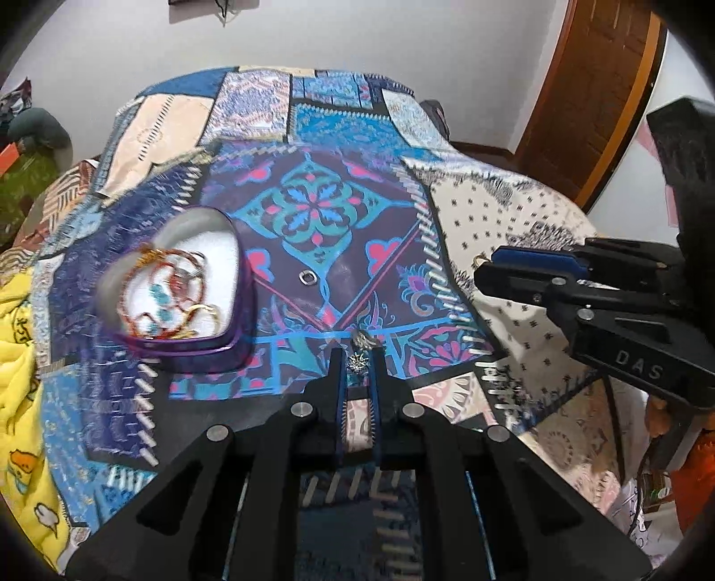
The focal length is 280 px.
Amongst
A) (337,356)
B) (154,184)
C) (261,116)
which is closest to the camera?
(337,356)

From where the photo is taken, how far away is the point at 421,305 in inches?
7.08

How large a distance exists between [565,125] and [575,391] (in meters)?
1.965

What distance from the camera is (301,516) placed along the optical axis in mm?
84

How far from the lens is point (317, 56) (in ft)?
3.124

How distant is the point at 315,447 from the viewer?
66mm

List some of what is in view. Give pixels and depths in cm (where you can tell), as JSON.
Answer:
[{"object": "purple heart-shaped tin", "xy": [187, 304], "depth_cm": 12.1}, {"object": "small sparkly stud", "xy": [357, 361]}, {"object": "patchwork bedspread", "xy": [491, 214], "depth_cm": 25.0}, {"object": "small square silver ring", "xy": [308, 278]}, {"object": "wooden door", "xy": [594, 89]}, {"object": "yellow blanket", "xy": [18, 357]}]

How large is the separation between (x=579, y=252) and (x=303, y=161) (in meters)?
0.224

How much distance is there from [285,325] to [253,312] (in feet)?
0.065

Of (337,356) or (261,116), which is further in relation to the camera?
(261,116)

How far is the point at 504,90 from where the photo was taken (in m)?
1.307

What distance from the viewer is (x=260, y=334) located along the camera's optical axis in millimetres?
143

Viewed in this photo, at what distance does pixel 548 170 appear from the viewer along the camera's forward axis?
4.735 feet

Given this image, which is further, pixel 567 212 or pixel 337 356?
pixel 567 212

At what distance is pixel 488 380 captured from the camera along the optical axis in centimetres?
14.4

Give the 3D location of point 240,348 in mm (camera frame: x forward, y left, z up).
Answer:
(122, 57, -30)

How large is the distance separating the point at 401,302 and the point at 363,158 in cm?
15.7

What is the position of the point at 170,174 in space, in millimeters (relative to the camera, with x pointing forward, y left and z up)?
(194, 175, 106)
